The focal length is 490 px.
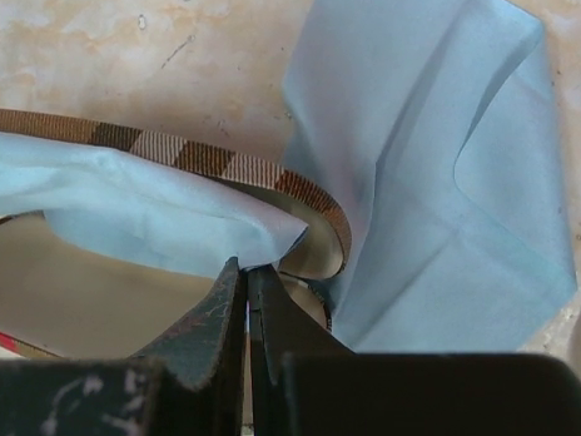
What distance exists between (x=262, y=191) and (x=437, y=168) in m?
0.07

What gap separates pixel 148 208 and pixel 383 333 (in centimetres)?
9.5

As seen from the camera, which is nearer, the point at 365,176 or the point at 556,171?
the point at 556,171

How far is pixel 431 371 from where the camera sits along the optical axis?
35 millimetres

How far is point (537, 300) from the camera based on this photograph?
0.17m

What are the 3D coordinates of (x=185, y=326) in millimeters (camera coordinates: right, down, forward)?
(-20, 20, 93)

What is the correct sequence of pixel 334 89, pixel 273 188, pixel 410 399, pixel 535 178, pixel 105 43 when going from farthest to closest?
pixel 105 43 > pixel 334 89 > pixel 535 178 > pixel 273 188 > pixel 410 399

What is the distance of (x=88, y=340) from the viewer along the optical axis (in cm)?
17.3

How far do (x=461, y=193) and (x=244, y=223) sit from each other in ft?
0.26

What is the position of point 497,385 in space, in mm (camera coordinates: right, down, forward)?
(14, 11, 34)

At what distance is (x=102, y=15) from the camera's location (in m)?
0.21

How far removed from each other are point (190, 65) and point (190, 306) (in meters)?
0.10

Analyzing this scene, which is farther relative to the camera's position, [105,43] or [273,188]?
[105,43]

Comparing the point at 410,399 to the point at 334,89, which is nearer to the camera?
the point at 410,399

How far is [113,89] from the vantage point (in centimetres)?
20.9

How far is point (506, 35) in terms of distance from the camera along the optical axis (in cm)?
16.2

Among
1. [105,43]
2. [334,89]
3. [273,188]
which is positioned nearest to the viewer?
[273,188]

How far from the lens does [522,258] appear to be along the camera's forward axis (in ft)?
0.55

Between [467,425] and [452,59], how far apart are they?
15.7 centimetres

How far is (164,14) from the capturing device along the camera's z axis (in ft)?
0.65

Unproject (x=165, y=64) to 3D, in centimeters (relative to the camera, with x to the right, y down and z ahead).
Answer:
(-5.2, -6.4, 20.1)

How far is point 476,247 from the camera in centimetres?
17.1

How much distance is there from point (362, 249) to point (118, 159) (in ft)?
0.30
